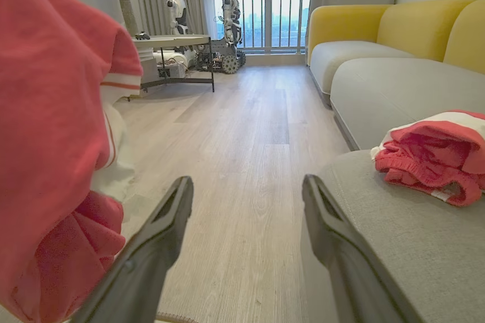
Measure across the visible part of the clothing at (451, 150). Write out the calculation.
True span ≈ 11.8 cm
Opposite edges: (445, 201), (456, 110)
Span in the image = √((456 − 445)² + (201 − 110)²) = 92 px
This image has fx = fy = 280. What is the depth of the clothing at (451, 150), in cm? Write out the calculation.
Distance = focal length × true span / span in the image = 280 × 11.8 / 92 = 35.9 cm
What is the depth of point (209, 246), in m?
0.81
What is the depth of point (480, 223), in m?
0.32
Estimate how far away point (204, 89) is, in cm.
264.9
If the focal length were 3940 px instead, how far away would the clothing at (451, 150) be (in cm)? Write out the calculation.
Distance = focal length × true span / span in the image = 3940 × 11.8 / 92 = 505.3 cm
